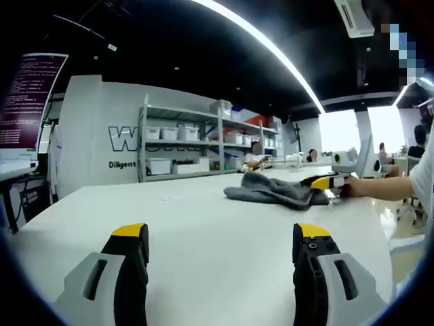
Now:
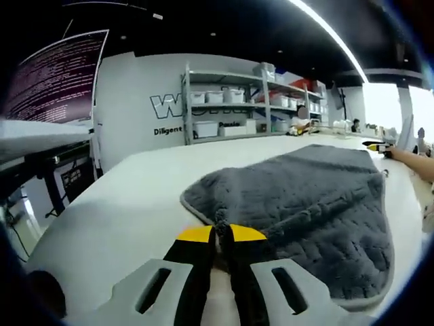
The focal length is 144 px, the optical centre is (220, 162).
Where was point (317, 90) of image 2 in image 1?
[272, 126]
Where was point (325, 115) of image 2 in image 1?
[280, 149]
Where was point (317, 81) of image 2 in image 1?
[273, 117]
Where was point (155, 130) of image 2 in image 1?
[110, 163]
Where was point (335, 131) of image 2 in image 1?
[288, 165]
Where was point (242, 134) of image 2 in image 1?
[195, 172]
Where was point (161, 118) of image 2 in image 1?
[116, 151]
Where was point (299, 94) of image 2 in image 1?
[254, 131]
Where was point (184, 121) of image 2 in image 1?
[138, 157]
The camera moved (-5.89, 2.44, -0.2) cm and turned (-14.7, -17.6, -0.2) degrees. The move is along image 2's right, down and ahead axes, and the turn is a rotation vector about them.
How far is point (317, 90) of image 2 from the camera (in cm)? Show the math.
Same point in image 1: (272, 126)
Lens distortion: too large to triangulate
Depth by eye ≈ 372.2 cm
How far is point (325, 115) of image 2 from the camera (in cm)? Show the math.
Same point in image 1: (280, 149)
Lens distortion: too large to triangulate
Depth by eye ≈ 374.6 cm
